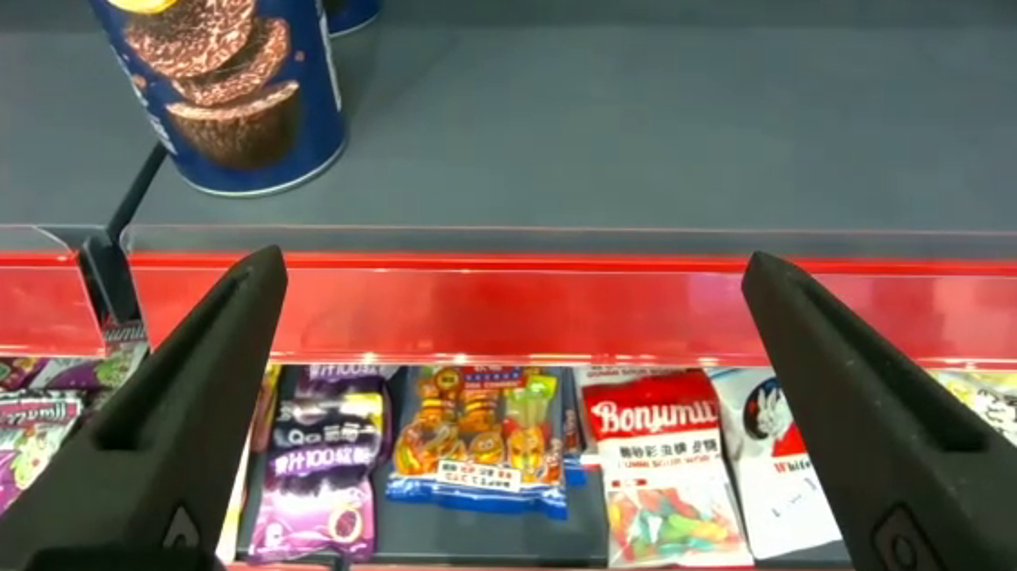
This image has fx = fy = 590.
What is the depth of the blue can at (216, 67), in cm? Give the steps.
Actual span: about 6.0 cm
Endpoints: (133, 83), (328, 48)
Apparent span = sqrt((328 - 133)^2 + (83 - 48)^2) = 198 px
Depth = focal length * actual span / apparent span = 590 * 6.0 / 198 = 17.9 cm
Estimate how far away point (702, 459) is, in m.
0.527
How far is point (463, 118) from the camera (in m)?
0.233
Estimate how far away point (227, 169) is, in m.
0.199
